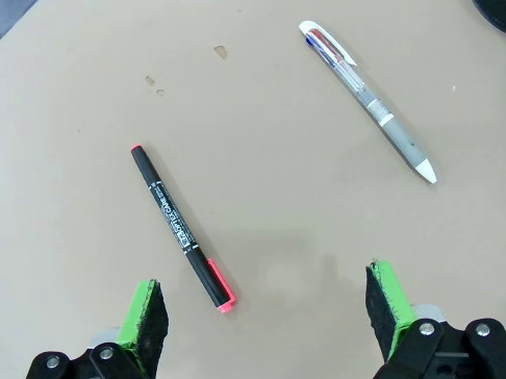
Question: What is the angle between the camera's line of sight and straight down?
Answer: 10°.

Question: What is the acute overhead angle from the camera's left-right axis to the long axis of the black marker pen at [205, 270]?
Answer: 57°.

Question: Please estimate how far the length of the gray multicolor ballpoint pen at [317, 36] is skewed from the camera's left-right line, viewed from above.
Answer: 55°.

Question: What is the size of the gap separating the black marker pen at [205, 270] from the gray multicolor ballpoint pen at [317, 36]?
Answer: 138 mm.

